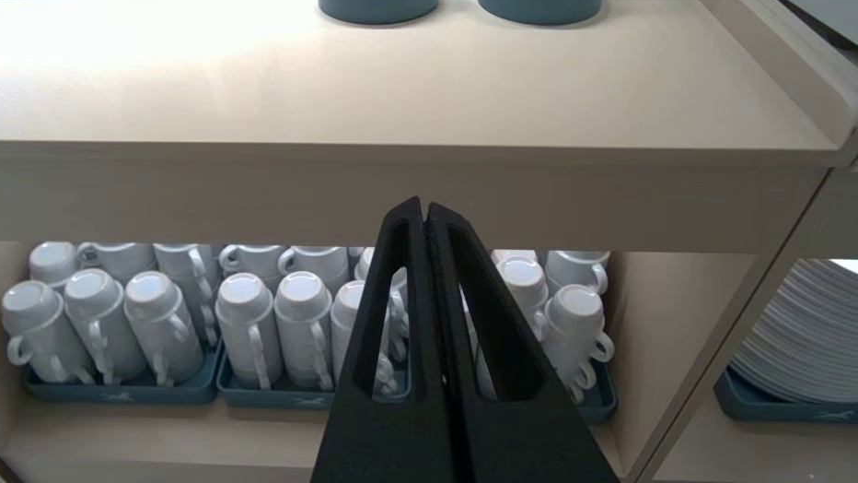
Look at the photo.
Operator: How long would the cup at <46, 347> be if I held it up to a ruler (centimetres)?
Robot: around 14.4 centimetres
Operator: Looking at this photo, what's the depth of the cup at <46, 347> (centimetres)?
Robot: I'd say 76.9 centimetres.
